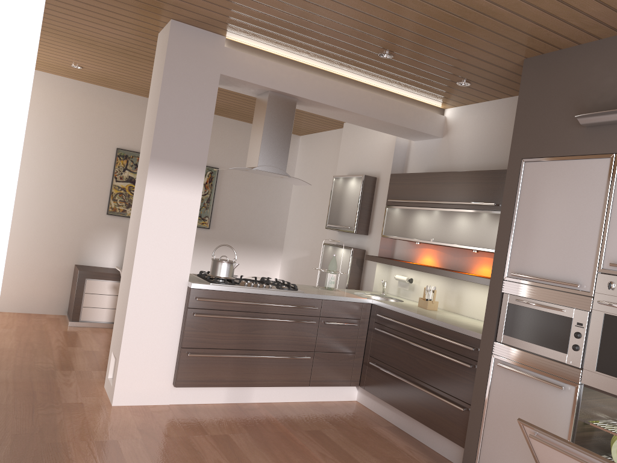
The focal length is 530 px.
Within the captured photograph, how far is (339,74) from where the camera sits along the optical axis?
4360mm

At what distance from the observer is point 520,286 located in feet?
10.6

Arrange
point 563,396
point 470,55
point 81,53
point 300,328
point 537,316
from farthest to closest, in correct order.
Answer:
point 81,53 > point 300,328 > point 470,55 > point 537,316 > point 563,396

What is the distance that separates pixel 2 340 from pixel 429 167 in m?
4.22

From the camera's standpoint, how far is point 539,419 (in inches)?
118

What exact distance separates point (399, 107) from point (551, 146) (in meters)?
1.72

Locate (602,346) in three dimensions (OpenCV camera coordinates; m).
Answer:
(1.50, 0.59, 2.73)

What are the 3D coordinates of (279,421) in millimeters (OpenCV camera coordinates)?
(-208, 1381, 3881)

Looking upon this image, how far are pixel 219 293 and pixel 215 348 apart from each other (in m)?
0.40

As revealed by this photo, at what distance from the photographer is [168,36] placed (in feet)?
12.1

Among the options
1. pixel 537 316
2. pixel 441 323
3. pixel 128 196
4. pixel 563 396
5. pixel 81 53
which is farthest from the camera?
pixel 128 196

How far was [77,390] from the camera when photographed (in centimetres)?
387

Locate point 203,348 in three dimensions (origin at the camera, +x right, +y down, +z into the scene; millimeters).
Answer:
(-761, 849, 3891)

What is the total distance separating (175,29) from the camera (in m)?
3.71

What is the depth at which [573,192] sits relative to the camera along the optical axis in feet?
9.86

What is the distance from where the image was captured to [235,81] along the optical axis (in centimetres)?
404

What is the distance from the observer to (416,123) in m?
4.75

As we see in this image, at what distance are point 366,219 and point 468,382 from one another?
2.27 m

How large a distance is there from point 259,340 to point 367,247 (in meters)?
1.80

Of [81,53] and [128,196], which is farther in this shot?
[128,196]

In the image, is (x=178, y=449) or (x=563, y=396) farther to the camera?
(x=178, y=449)

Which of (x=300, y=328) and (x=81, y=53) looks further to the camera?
(x=81, y=53)

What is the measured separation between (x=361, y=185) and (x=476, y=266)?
1532mm
